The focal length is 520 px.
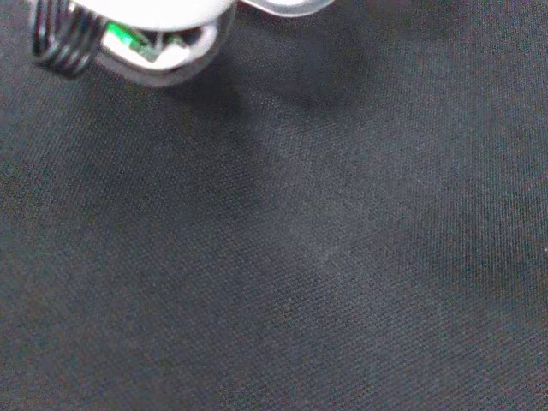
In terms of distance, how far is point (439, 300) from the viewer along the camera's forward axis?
0.109 metres

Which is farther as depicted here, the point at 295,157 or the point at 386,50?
the point at 386,50

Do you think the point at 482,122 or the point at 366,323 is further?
the point at 482,122

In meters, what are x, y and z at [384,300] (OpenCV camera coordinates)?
(0.022, 0.019, 0.107)

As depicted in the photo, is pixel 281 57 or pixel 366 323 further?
pixel 281 57

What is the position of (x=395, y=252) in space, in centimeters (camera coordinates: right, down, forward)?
(2.5, 1.0, 11.2)

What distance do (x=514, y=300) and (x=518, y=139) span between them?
0.043 meters

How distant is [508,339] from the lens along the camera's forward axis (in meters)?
0.108

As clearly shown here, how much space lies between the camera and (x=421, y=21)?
145 millimetres

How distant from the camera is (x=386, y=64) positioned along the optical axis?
0.444ft

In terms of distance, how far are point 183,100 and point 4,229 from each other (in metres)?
0.045

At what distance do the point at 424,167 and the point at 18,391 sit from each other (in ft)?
0.308

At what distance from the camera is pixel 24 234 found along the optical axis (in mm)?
98

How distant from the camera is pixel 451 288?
11.1cm

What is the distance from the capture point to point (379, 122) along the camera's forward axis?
0.126 meters

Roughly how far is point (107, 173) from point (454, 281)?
76 millimetres

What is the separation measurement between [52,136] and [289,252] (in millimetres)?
54

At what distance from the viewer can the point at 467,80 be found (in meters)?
0.138

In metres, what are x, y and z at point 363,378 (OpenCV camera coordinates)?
(0.016, 0.032, 0.099)

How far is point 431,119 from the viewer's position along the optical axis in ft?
0.427
